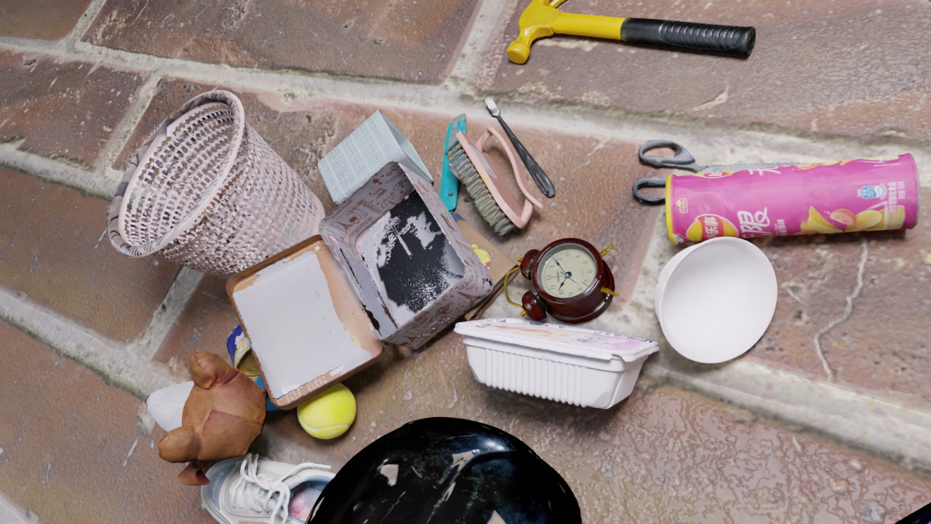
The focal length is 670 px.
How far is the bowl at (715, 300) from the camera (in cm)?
63.2
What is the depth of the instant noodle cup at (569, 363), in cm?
64.4
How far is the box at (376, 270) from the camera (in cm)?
75.0
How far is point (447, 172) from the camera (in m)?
0.86
